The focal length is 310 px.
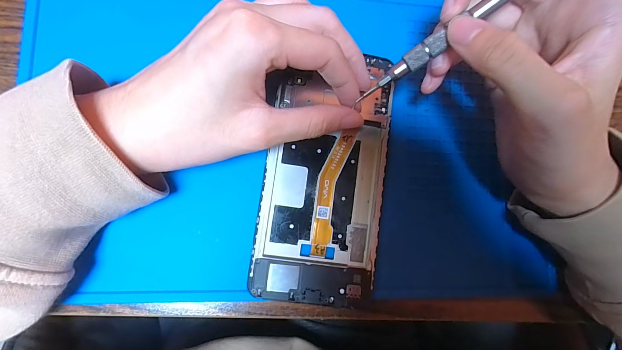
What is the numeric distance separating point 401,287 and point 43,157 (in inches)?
7.37

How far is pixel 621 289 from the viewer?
167 mm

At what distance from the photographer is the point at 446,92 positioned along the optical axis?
20.5 cm

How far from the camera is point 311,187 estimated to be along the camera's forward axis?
0.600 feet

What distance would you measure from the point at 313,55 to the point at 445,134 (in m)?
0.11

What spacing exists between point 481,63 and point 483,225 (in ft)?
0.36

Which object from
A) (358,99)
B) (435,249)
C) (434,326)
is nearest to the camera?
(358,99)

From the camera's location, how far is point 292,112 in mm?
153

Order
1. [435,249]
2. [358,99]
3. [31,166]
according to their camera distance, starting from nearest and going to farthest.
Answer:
1. [31,166]
2. [358,99]
3. [435,249]

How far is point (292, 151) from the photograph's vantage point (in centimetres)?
18.4

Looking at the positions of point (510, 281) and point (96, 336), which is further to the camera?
point (96, 336)

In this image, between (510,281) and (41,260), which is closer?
(41,260)

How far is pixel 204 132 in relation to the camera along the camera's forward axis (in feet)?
0.45

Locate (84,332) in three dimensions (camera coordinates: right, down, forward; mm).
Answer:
(-263, 183, 360)

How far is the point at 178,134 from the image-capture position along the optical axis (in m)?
0.13

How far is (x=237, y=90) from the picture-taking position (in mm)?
132

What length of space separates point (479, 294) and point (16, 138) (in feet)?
0.81

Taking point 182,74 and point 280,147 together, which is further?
point 280,147

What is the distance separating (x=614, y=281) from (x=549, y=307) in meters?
0.05

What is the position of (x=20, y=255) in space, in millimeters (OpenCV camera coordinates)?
(-121, 33, 128)

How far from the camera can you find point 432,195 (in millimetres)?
195

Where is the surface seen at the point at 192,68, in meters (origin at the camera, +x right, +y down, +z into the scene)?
(-0.049, -0.044, 0.127)

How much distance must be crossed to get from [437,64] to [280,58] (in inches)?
3.24
